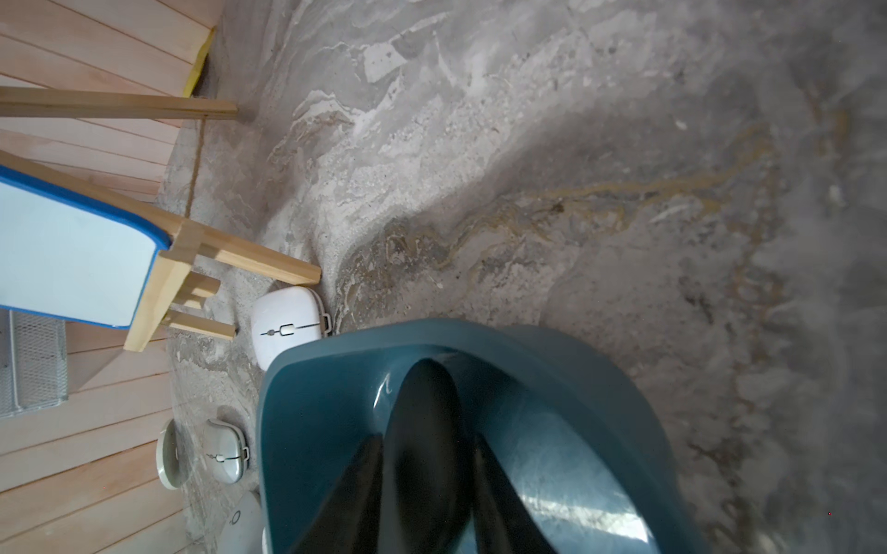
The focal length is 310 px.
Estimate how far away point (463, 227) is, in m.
0.147
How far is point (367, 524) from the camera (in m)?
0.070
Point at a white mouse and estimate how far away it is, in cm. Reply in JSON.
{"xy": [291, 322], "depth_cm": 21.7}
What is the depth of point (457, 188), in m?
0.148
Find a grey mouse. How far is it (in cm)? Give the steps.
Position in the image: (226, 448)
Edges: (226, 423), (226, 483)
Size in the image = 483 - 423 = 60 px
Real size ≈ 6.3 cm
Distance from the camera = focal length × real size / size in the image = 310 × 6.3 / 60 = 32.5 cm
